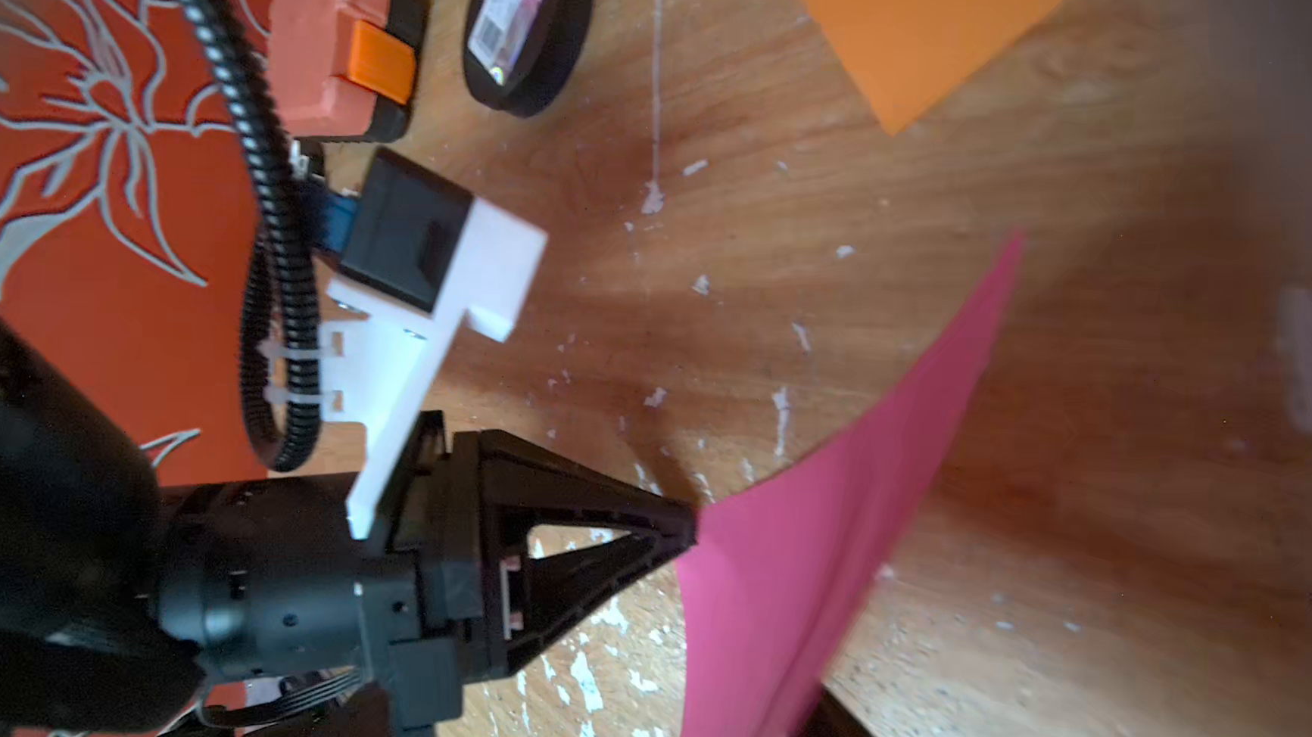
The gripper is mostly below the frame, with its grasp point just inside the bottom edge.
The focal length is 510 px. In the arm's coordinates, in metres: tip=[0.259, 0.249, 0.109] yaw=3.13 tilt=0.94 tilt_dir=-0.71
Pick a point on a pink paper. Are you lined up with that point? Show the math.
Pink paper: at (796, 539)
Where the gripper would land if lowered vertically: (807, 612)
Error right in the image ≈ -0.002 m
Error up in the image ≈ 0.021 m
Image right, in the arm's axes = (cos(yaw), sin(yaw)) = (cos(3.13), sin(3.13)) = (-1.000, 0.012)
Image up, in the arm's axes = (-sin(yaw), cos(yaw)) = (-0.012, -1.000)
Move = error right · image right + error up · image up = -0.002 · (-1.000, 0.012) + 0.021 · (-0.012, -1.000) = (0.002, -0.021) m
Goal = tip + move = (0.259, 0.249) + (0.002, -0.021) = (0.261, 0.228) m
Length of the move = √(0.002² + (-0.021)²) = 0.021 m
Lined up (within 0.02 m)? 0.021 ≥ 0.02, so no
